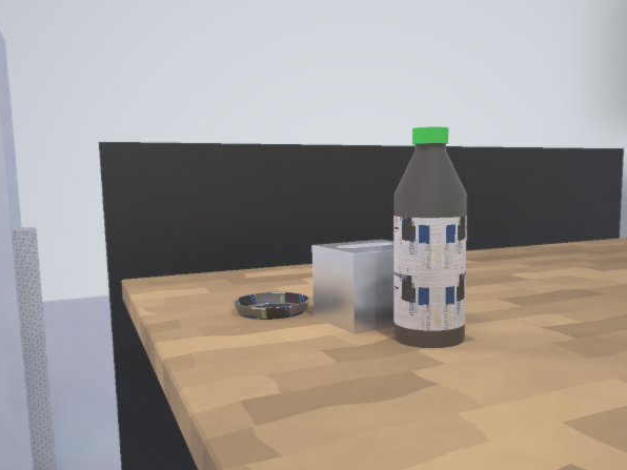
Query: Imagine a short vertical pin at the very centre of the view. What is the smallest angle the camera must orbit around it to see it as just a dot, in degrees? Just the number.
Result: 84
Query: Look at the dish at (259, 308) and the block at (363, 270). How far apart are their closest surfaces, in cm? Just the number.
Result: 1.3
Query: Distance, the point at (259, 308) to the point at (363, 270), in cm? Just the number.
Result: 12.2
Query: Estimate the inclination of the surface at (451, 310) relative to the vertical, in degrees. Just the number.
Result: 0
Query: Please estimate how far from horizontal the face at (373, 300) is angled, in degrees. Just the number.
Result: 90
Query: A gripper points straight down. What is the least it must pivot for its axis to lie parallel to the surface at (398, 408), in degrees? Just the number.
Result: 90
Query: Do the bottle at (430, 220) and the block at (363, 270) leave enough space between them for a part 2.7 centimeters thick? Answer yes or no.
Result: No
